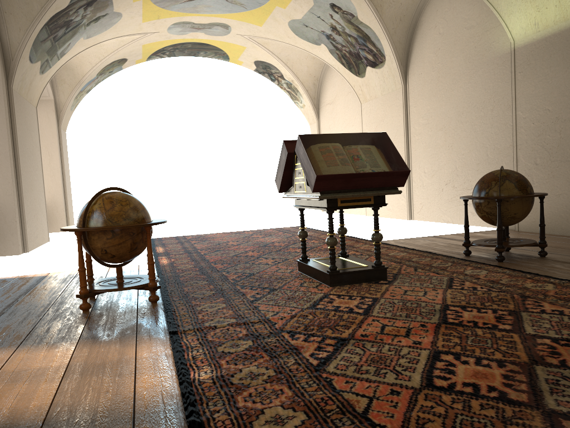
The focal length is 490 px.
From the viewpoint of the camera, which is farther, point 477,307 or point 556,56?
point 556,56

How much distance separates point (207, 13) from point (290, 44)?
11.2ft

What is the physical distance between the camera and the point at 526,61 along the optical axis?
1056cm

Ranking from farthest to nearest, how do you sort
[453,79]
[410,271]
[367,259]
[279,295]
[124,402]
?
[453,79] → [367,259] → [410,271] → [279,295] → [124,402]

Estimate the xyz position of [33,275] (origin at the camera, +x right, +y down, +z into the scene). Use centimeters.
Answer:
(-453, 92, 887)

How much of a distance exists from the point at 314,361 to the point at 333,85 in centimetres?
1878

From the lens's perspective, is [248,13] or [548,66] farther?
[248,13]

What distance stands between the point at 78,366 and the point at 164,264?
5.18 metres

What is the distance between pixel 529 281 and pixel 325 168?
278 centimetres

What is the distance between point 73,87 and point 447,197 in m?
14.8

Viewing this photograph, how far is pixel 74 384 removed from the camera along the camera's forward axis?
3.56 m

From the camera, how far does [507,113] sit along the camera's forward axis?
11355 mm

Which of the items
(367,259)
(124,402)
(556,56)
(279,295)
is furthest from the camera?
(556,56)

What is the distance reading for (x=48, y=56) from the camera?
1422 centimetres

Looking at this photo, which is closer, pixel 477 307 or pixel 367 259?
pixel 477 307

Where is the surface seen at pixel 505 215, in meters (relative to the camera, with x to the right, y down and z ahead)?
(3.36, -0.12, 7.51)

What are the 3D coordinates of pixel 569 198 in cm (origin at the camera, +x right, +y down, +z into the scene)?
(564, -51, 979)

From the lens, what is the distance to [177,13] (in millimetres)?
16951

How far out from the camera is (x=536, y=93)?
1038 cm

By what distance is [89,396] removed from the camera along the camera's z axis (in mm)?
3323

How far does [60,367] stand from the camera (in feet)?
12.9

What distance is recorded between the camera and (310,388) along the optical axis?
3.19m

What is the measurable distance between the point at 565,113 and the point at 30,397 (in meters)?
10.2
